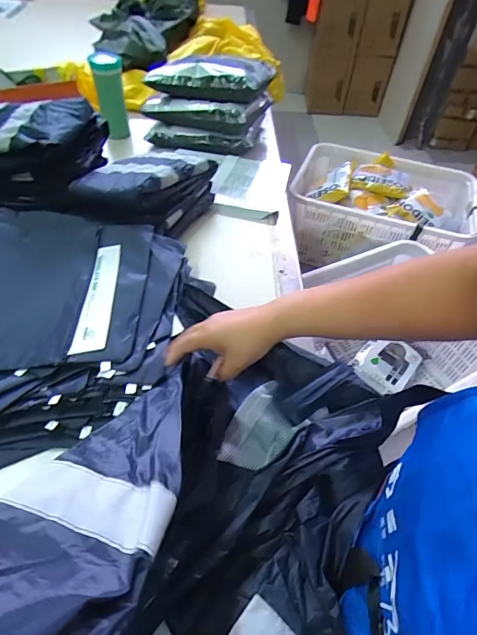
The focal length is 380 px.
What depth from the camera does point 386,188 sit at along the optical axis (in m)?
2.074

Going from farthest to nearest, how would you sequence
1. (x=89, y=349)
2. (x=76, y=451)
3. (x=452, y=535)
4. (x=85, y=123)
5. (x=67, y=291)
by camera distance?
(x=85, y=123), (x=67, y=291), (x=89, y=349), (x=76, y=451), (x=452, y=535)

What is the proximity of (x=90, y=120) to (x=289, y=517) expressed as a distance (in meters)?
0.805

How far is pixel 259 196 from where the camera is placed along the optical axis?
950 millimetres

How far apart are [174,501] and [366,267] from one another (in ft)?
4.708

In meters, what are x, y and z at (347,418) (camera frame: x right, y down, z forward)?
(0.134, 0.124, 0.472)

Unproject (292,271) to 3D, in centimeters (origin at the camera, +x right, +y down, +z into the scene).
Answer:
(10.1, -8.8, 72.3)

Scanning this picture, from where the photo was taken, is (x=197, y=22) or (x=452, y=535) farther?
(x=197, y=22)

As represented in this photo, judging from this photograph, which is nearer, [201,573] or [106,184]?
[201,573]

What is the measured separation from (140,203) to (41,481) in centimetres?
49.8

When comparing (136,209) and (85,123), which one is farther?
(85,123)

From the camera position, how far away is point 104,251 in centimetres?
64.1

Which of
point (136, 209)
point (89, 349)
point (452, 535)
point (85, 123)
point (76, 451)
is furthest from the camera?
point (85, 123)

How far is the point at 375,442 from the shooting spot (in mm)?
448

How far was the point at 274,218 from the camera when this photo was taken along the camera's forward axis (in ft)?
2.768

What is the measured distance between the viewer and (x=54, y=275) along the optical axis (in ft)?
2.017

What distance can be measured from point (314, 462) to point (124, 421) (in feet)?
0.716

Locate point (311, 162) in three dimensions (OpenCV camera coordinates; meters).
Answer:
(0.407, -0.866, 2.140)

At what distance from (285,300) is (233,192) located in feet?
1.906

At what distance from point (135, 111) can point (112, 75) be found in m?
0.180

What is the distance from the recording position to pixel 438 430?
0.221 m

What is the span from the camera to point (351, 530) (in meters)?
0.401

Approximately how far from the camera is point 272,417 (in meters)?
0.484
